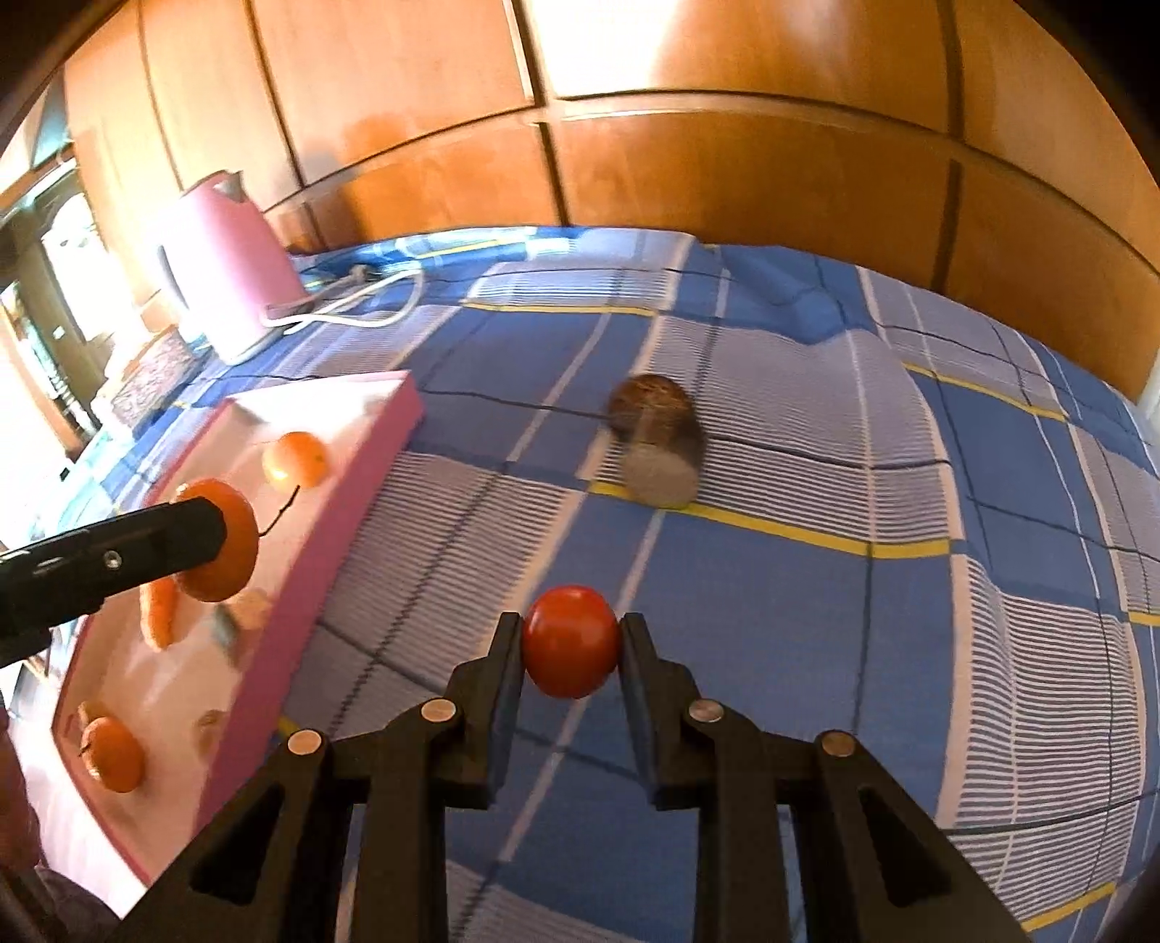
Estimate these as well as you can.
### Based on the photo, is the brown fruit @ [657, 436] narrow enough to grip with fingers that open to 2 cm?
No.

### Which way does the brown fruit @ [657, 436] need to move relative to the camera to reach the tomato @ [570, 640], farther or closer?
closer

### With the tomato @ [570, 640] as the fixed target, is the brown fruit @ [657, 436] moved down or up in the image?
down

